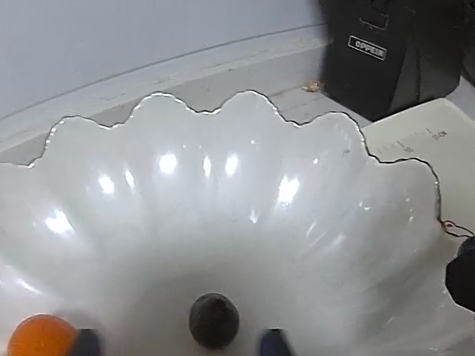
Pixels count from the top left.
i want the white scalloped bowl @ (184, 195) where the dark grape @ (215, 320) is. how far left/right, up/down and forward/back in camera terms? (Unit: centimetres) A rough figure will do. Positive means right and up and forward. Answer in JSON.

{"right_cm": 1, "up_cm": -7, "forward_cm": -7}

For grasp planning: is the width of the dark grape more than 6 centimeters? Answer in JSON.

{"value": false}

